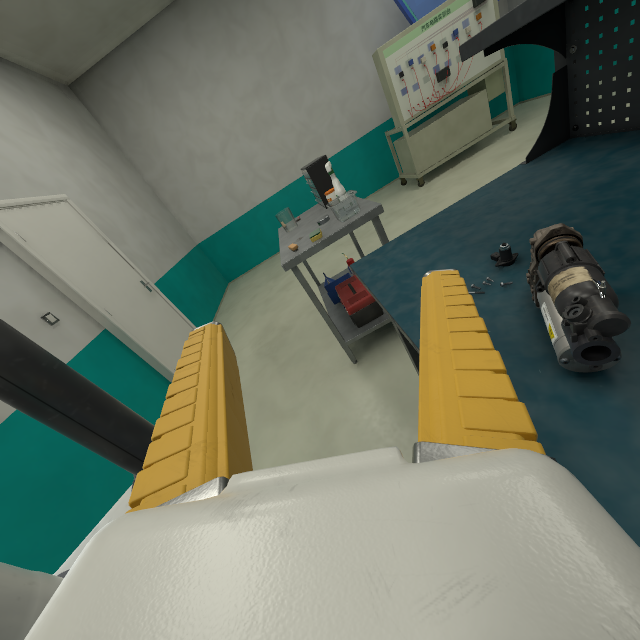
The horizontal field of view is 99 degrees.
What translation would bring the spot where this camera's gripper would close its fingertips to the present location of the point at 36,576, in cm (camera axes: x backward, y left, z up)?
(-7.3, 25.6, -23.2)

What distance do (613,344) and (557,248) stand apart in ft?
0.53

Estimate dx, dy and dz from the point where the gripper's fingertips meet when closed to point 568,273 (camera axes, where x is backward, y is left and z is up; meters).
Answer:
(-0.171, -0.312, 0.057)

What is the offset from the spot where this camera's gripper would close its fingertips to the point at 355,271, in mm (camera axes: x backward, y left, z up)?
(-853, -133, 182)

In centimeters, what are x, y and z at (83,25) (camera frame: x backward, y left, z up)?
(-317.8, 279.2, 347.7)

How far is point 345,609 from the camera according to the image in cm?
3.2

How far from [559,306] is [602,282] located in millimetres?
48

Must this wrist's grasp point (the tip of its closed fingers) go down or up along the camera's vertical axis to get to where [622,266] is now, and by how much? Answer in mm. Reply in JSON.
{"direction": "up", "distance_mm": 93}

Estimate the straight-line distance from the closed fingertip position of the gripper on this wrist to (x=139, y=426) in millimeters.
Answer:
288

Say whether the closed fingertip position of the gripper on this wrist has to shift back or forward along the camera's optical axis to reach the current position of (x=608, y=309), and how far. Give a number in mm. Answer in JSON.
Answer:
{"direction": "forward", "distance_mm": 114}

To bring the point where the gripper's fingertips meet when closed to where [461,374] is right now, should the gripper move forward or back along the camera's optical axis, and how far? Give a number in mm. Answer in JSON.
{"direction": "back", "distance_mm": 94}

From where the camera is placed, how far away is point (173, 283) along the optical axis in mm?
3693

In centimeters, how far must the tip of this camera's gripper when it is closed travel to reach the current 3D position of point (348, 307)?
154.2

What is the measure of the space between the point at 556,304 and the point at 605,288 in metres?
0.05

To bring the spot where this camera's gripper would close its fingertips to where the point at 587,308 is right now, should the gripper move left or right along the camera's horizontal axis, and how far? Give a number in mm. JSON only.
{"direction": "right", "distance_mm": 292}

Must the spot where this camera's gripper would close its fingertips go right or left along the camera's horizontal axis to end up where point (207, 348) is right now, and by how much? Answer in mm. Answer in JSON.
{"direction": "left", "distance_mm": 57}

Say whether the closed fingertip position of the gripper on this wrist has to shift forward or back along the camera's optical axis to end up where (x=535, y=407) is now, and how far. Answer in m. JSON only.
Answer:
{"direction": "forward", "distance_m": 0.211}

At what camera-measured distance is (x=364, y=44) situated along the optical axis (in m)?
4.14

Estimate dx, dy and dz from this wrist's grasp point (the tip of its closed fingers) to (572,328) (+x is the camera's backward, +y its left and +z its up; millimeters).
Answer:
(-135, -283, -11)

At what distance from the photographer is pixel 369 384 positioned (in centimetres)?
164.1
